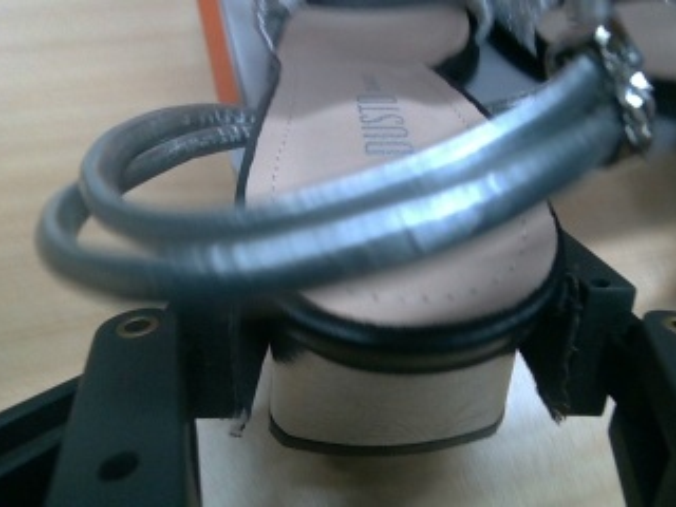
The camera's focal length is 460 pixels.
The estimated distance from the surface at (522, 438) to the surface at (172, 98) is 0.183 meters.
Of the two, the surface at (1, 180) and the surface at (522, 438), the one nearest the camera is the surface at (522, 438).
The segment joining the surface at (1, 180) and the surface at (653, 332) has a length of 0.200 meters.
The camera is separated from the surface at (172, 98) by 0.196 meters.
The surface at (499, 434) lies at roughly 0.118 meters from the camera.
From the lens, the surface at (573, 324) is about 0.075 meters away.
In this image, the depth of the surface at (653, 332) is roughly 0.067 meters.
